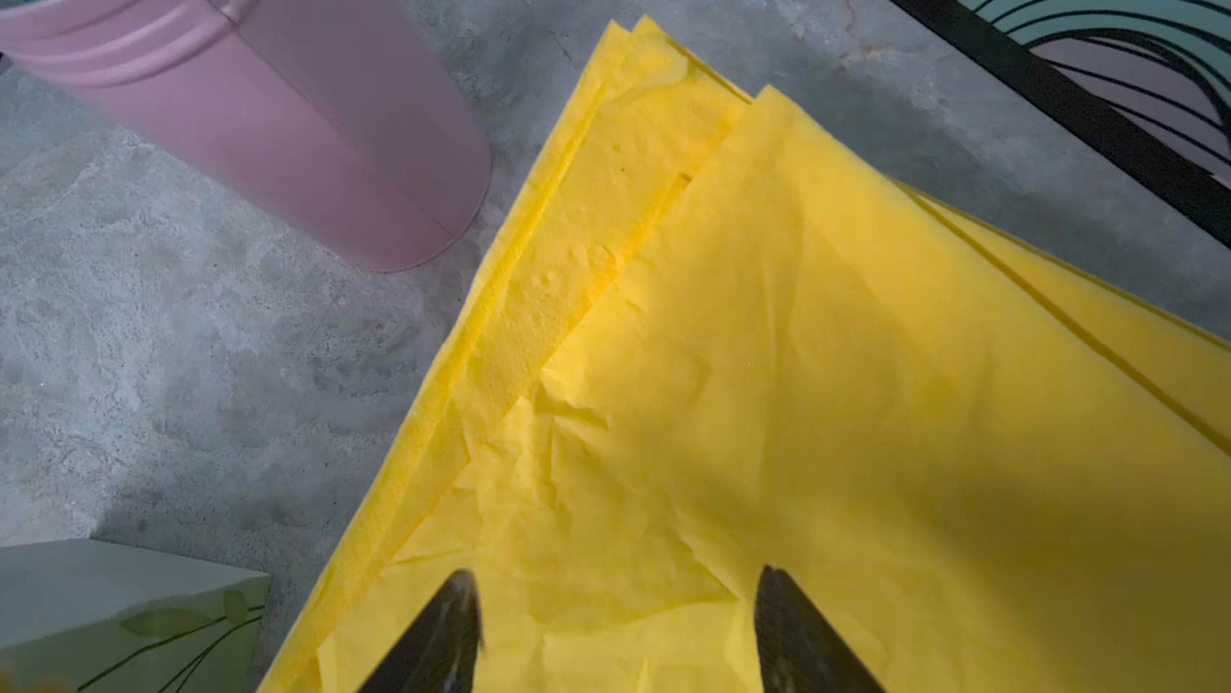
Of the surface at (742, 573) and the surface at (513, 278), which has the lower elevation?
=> the surface at (742, 573)
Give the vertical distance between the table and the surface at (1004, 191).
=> 0.0 cm
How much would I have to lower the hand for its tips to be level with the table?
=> 12.2 cm
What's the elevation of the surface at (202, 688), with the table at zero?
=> 2.5 cm
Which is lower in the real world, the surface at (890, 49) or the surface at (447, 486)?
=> the surface at (890, 49)
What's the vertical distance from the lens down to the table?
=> 22.5 cm
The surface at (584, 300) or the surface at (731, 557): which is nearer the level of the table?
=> the surface at (731, 557)
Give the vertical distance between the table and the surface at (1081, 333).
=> 8.7 cm
